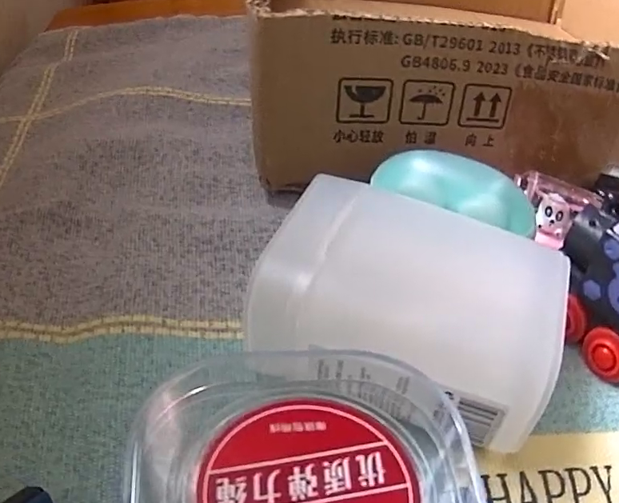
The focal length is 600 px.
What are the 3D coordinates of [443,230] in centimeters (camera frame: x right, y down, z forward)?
(3.9, -0.7, 17.0)

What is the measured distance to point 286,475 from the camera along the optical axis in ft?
0.391

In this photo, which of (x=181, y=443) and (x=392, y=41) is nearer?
(x=181, y=443)

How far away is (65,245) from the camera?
0.697 ft

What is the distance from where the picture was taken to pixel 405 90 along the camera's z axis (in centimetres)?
21.5

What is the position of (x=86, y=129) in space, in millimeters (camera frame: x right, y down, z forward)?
(-106, -62, 273)

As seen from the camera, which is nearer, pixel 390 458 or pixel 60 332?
pixel 390 458

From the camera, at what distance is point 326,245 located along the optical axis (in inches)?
6.29

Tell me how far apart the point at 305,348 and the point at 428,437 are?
0.038 m

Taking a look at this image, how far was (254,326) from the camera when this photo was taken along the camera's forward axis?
6.12 inches

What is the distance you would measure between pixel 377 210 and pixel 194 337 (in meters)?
0.069

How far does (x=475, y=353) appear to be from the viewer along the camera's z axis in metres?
0.141

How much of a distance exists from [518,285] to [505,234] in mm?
23

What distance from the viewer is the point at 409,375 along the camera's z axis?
0.458ft

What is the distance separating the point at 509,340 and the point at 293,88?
11.9cm

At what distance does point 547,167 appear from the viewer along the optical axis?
0.243m

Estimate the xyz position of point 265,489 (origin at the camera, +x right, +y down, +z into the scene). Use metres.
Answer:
(-0.009, 0.049, 0.117)

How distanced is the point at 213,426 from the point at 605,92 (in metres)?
0.201

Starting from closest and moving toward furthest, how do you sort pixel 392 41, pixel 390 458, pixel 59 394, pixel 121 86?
pixel 390 458 → pixel 59 394 → pixel 392 41 → pixel 121 86

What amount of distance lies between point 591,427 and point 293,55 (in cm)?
15.7

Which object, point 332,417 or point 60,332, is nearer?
point 332,417

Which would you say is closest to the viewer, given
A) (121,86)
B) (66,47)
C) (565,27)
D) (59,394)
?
(59,394)

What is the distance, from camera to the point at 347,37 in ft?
0.651
